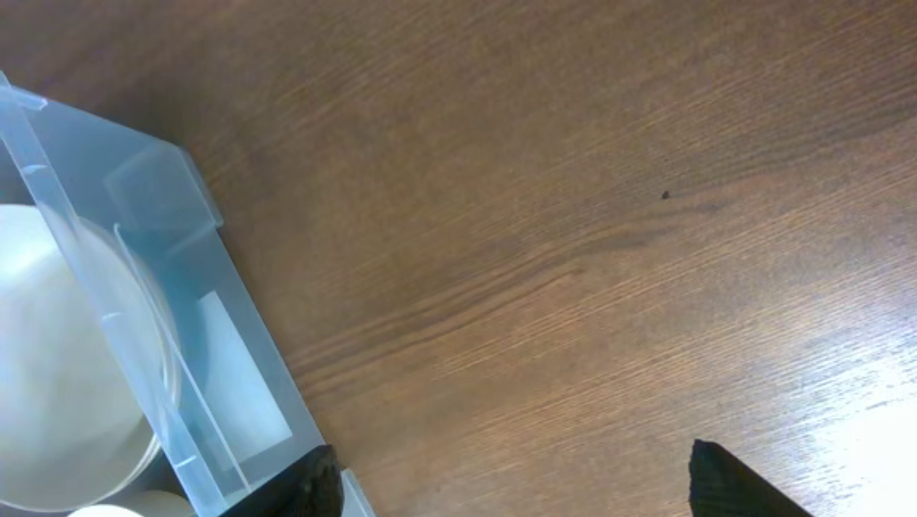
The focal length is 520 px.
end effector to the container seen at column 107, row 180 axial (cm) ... 21.9
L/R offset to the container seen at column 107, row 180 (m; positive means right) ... -0.230
